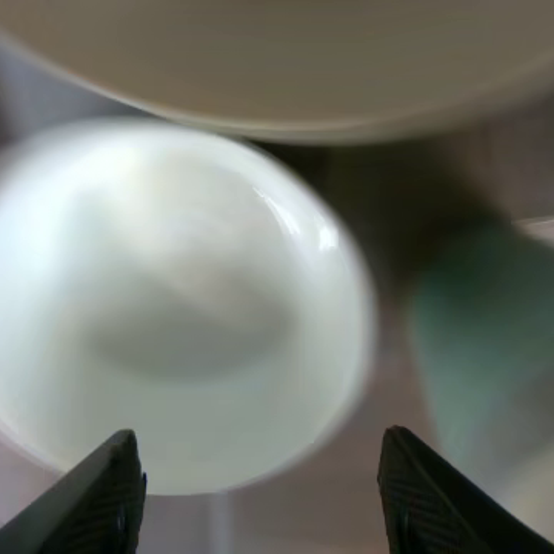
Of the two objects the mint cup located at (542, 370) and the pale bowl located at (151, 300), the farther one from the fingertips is the pale bowl.
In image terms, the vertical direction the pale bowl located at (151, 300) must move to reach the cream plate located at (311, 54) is up.
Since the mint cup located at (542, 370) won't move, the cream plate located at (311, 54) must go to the right in the image to meet it.
